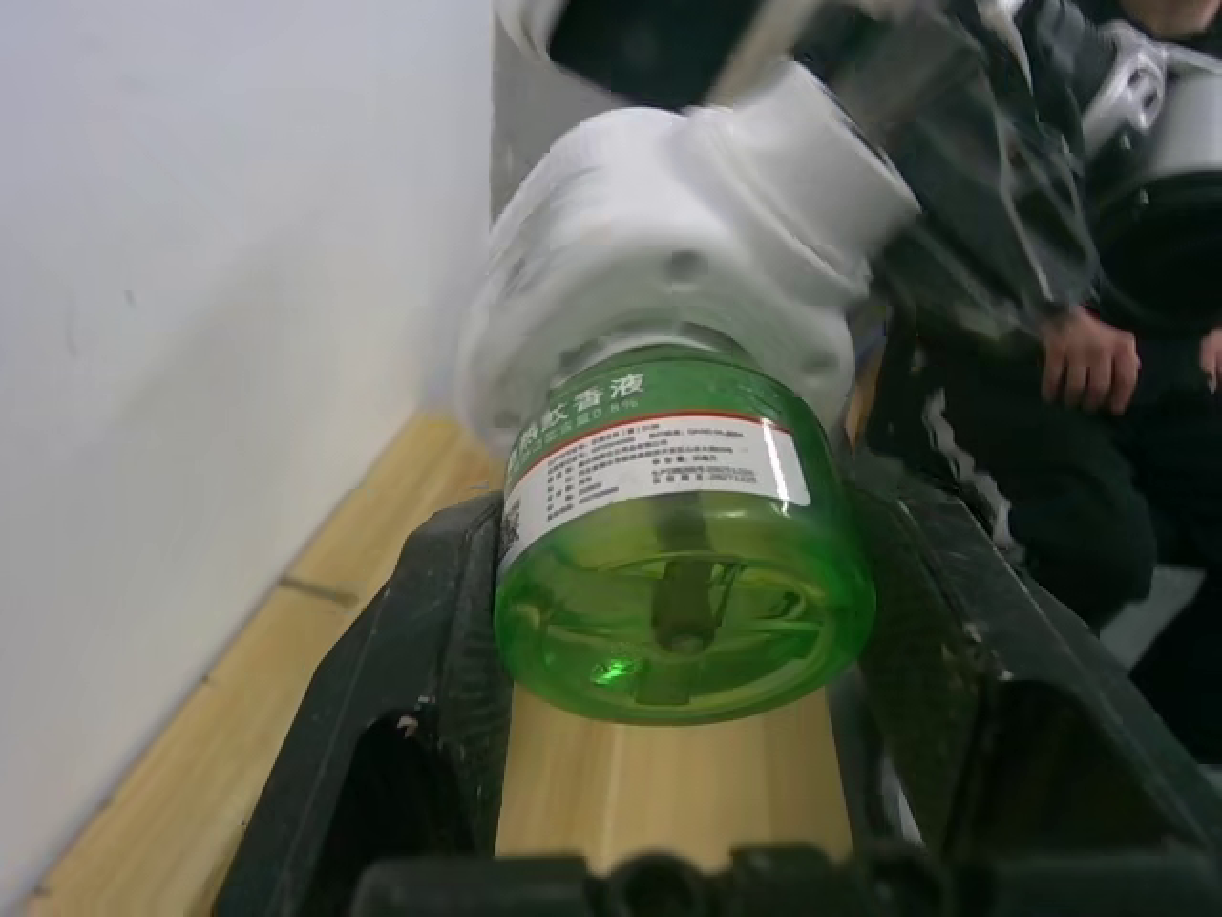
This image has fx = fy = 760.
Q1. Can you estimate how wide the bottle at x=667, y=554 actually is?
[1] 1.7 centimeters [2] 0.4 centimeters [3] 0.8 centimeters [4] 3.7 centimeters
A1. [4]

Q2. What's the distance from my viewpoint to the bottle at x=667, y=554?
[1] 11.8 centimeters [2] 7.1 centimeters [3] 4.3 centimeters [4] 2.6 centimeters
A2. [2]

